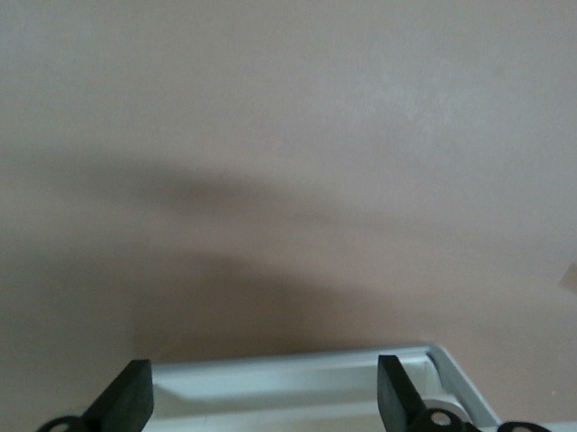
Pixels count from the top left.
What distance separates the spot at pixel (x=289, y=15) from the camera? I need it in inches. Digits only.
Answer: 11.5
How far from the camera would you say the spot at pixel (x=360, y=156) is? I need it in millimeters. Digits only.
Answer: 312
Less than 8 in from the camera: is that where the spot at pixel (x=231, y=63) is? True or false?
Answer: false
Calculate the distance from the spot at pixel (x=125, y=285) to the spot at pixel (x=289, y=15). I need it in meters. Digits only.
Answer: 0.260
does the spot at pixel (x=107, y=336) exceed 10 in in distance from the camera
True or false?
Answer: true
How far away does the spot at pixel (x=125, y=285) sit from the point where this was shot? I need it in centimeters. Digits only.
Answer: 33.3
